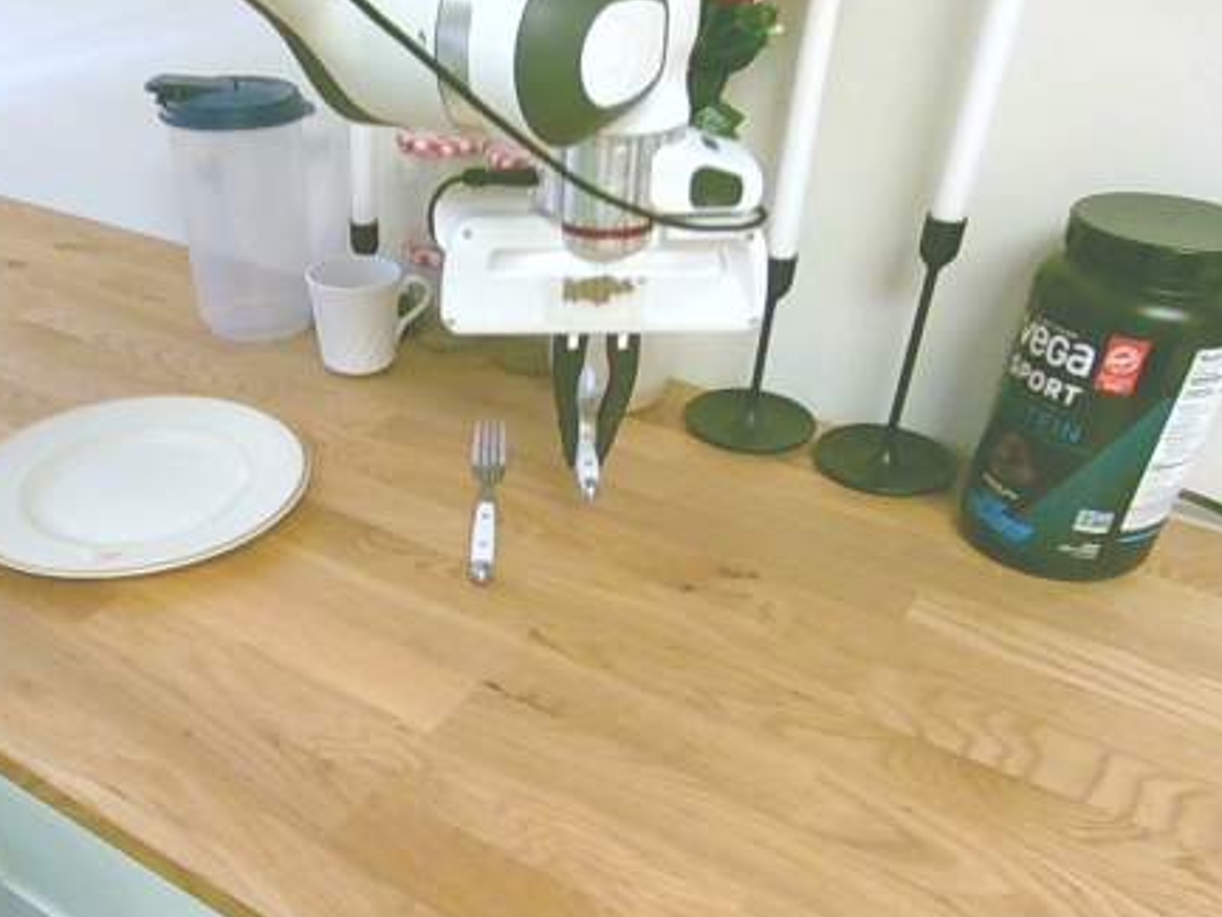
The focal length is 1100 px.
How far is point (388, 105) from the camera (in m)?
0.56
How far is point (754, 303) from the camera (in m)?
0.67
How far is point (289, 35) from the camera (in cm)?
54.3
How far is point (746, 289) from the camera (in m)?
0.66
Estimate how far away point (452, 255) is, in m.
0.66
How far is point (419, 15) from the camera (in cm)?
51.1
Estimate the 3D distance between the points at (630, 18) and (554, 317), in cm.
19.5
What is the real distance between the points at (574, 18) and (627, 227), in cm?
15.9
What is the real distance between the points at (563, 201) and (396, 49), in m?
0.13
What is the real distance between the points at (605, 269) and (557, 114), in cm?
15.7
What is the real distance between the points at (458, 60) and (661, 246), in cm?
19.0
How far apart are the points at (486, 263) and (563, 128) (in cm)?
14.8
